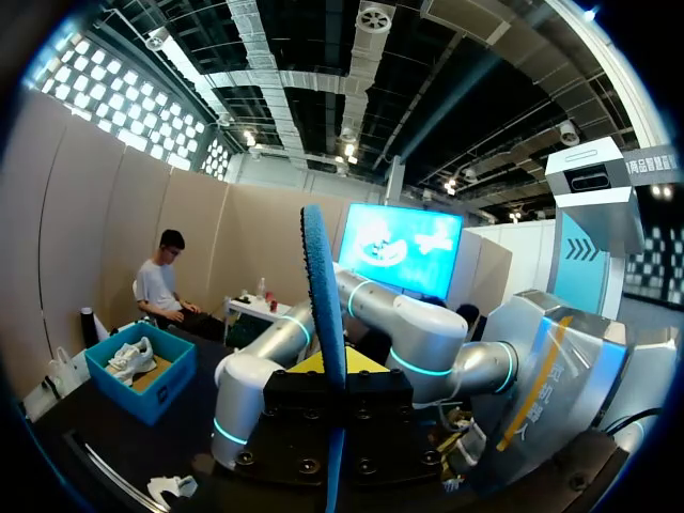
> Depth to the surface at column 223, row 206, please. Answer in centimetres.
About 250.2 centimetres.
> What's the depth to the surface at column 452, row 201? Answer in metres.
6.535 metres or so.
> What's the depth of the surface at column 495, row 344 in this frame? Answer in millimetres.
It's about 381 millimetres away.
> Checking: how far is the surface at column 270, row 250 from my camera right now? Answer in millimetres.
I'd say 2437 millimetres.
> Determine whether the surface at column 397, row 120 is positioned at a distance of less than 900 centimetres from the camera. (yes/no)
Yes
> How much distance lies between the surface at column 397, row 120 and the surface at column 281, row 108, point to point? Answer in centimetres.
~268.9 centimetres
